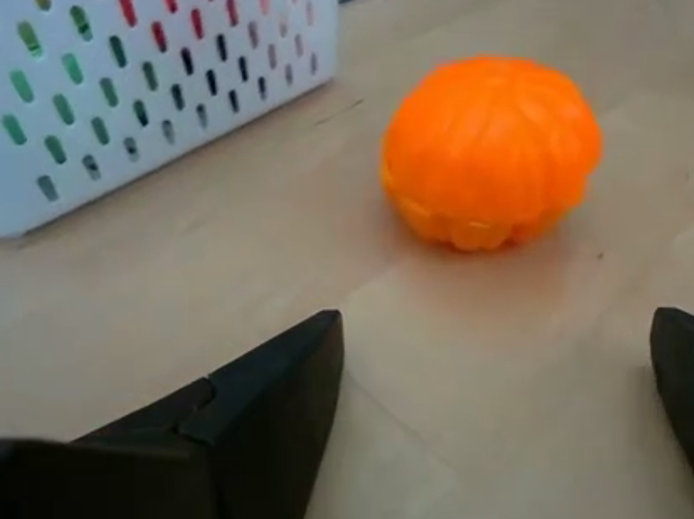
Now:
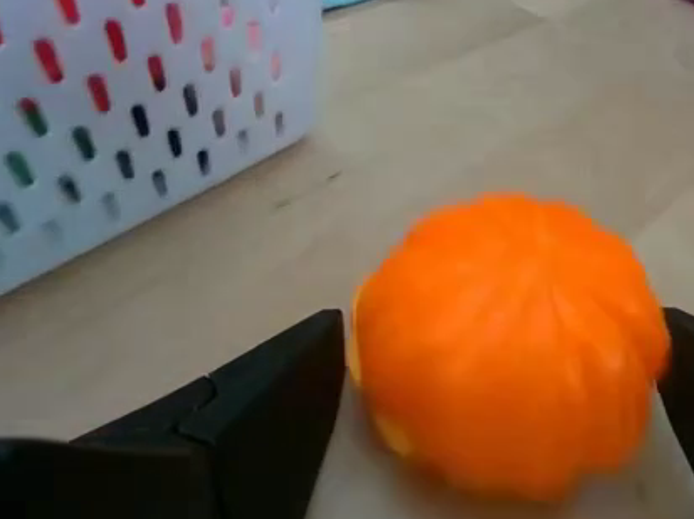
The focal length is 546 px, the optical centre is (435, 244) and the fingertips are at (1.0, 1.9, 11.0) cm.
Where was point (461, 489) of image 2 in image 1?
[465, 250]
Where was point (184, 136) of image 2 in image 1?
[218, 78]
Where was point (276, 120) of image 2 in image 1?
[285, 71]
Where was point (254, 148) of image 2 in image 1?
[271, 94]
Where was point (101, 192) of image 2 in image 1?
[161, 118]
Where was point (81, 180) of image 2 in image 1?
[148, 106]
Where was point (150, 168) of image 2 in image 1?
[194, 102]
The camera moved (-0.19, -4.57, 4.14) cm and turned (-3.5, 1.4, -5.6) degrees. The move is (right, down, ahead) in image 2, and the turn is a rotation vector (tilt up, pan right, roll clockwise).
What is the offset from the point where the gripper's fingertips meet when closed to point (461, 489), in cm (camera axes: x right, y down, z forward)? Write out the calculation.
In image 1: (465, 250)
Lens distortion: small
With the camera's turn undone = (465, 250) rotated by (3.5, -1.4, 5.6) degrees = (453, 219)
Disparity in y = 219 - 489 = -270 px
Pixels from centre = 219 - 244 = -25 px
Depth = (focal length × move down - pixels from centre × move ahead) / disparity = (546 × (-4.57) - (-25) × 4.14) / (-270) = (-2495.22 - (-103.5)) / (-270) = -2391.72 / (-270) = 8.9 cm
Right of the camera = (x - centre x) × depth / focal length = (461 - 435) × 8.9 / 546 = 0.4 cm
Down from the camera = (y - centre y) × depth / focal length = (489 - 244) × 8.9 / 546 = 4.0 cm
From the fingertips = (right, down, depth) - fingertips = (0.4, 4.0, 8.9) - (1.0, 1.9, 11.0) = (-0.6, 2.1, -2.1) cm
Would closing now pinch that exact spot? maybe
